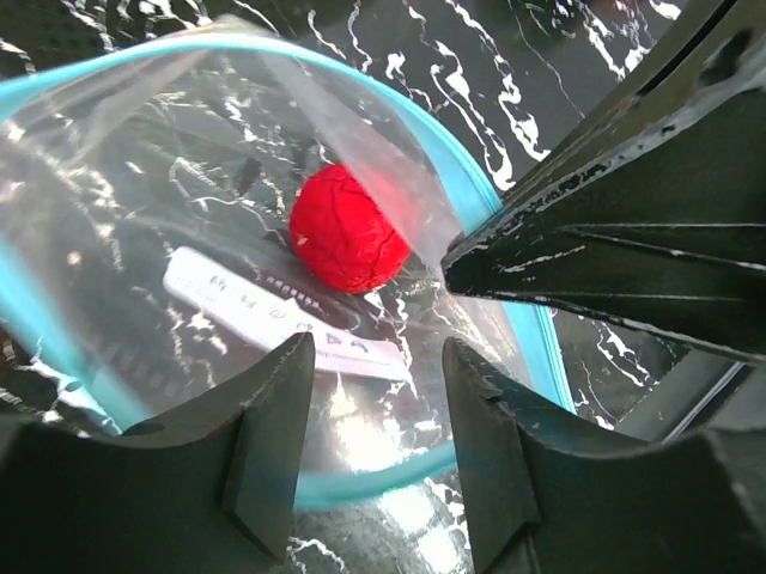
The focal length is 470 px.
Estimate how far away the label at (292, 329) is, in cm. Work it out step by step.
Real size ≈ 14.2 cm
Edge pixels: (166, 271), (399, 379)
Size in the image = √((399 − 166)² + (379 − 271)²) = 257 px
Depth = focal length × real size / size in the image = 470 × 14.2 / 257 = 26.0 cm
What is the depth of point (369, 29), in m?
0.324
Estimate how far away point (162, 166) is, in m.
0.262
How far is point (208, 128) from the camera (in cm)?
27.4
